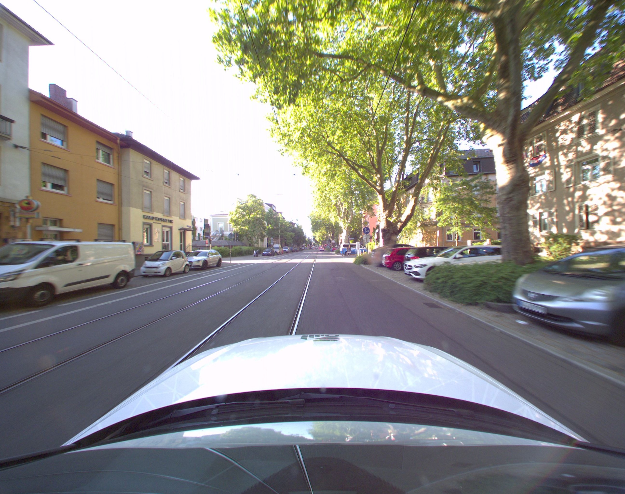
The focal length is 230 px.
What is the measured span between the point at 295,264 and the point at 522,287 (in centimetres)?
1794

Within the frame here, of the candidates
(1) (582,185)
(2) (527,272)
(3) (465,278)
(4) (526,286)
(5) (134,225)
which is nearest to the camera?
(4) (526,286)

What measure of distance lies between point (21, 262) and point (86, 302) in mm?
2072

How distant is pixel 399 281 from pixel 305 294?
4615mm

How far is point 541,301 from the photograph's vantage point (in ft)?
13.2

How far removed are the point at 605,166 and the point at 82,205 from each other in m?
33.1

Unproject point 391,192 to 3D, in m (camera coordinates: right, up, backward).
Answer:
(6.48, 4.50, -20.17)

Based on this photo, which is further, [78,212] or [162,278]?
[78,212]

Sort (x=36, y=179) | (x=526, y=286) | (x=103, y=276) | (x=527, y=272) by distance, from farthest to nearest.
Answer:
(x=36, y=179) → (x=103, y=276) → (x=527, y=272) → (x=526, y=286)

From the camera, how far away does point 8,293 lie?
6509 millimetres

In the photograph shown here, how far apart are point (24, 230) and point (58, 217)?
182 cm

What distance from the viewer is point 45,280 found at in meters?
7.25

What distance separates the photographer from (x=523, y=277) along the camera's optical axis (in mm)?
4838

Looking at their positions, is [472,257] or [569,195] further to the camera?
[569,195]

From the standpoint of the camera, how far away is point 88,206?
16077 mm

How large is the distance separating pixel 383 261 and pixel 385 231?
17.7 ft

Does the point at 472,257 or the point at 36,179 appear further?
the point at 36,179

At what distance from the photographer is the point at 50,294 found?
742 centimetres

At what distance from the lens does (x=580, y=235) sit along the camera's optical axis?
15.5m

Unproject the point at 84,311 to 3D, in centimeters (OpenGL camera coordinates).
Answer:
(-618, -173, -623)

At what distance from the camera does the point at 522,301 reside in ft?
14.5

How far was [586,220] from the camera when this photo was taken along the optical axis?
16298mm

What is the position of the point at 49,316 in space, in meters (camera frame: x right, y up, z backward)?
(-6.84, -1.78, -5.99)
